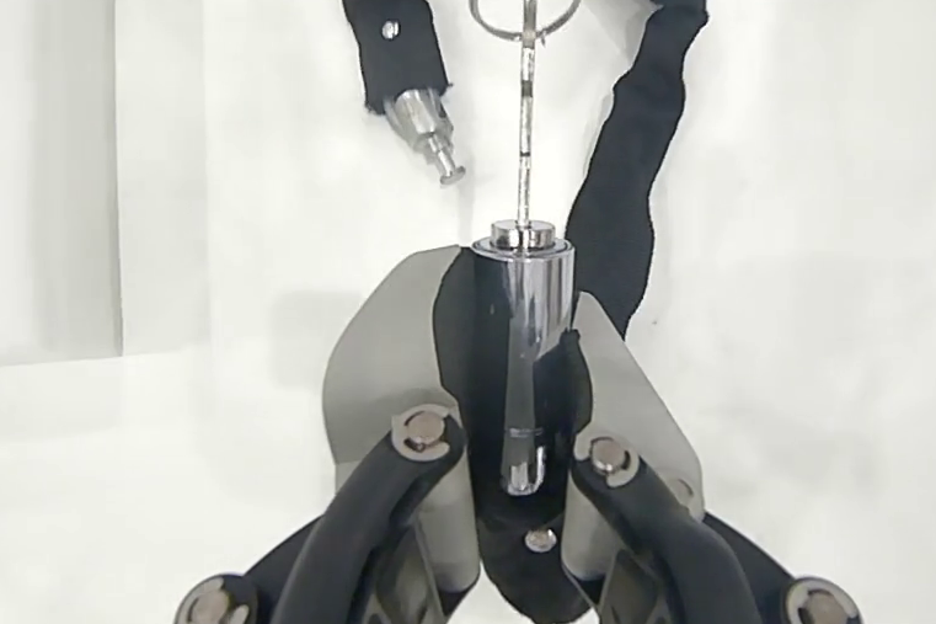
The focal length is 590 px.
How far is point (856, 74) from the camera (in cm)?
25.0
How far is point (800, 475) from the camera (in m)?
0.24
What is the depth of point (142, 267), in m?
0.21
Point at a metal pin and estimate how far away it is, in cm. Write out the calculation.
Location: (424, 132)
Edges: (404, 94), (459, 178)
Size in pixels = sqrt((459 - 404)^2 + (178 - 94)^2) = 100 px
True size ≈ 3.7 cm
Distance = focal length * true size / size in pixels = 590 * 3.7 / 100 = 21.8 cm
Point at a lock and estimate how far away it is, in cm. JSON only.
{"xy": [522, 300], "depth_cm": 10.7}
